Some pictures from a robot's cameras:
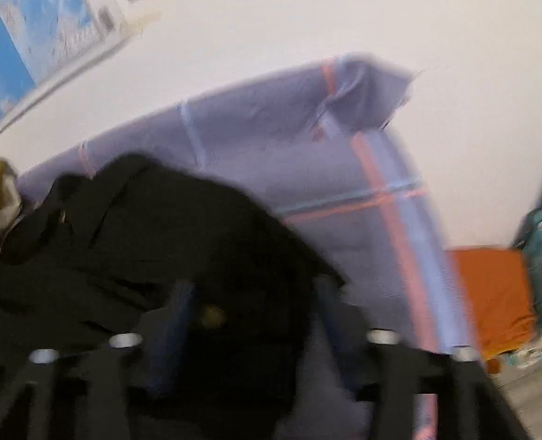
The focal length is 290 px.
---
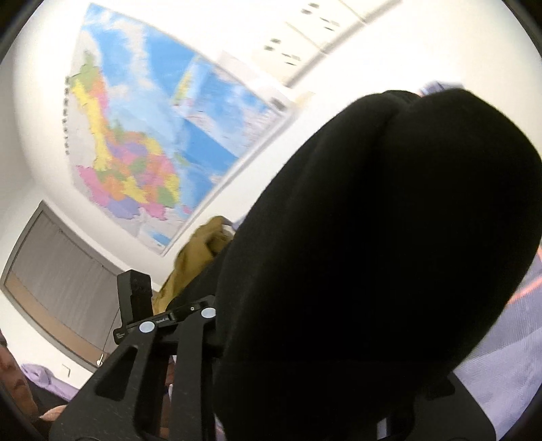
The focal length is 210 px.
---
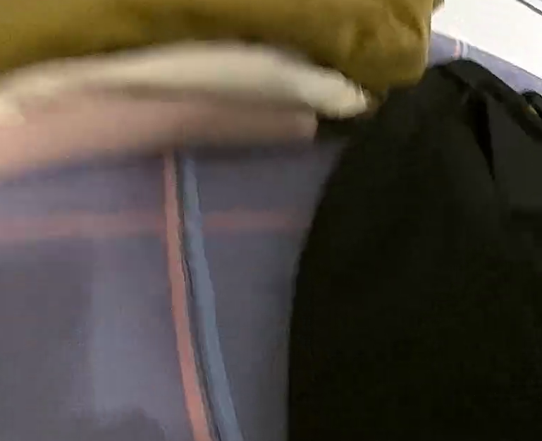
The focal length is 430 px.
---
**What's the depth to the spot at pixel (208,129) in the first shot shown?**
0.26 m

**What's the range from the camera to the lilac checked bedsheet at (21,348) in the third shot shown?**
0.12 m

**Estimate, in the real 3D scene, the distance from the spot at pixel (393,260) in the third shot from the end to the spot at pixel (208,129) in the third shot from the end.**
0.20 m

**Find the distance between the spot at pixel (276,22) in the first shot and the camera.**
0.20 m

